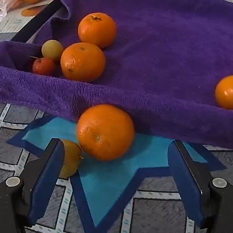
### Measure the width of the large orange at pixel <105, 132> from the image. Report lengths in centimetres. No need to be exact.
4 cm

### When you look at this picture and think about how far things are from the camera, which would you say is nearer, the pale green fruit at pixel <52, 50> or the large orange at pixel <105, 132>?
The large orange

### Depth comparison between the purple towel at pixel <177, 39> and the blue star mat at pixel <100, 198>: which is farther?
The purple towel

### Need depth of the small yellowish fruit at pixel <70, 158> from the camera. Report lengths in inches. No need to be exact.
5 in

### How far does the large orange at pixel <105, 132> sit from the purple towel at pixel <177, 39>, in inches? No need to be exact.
6 in

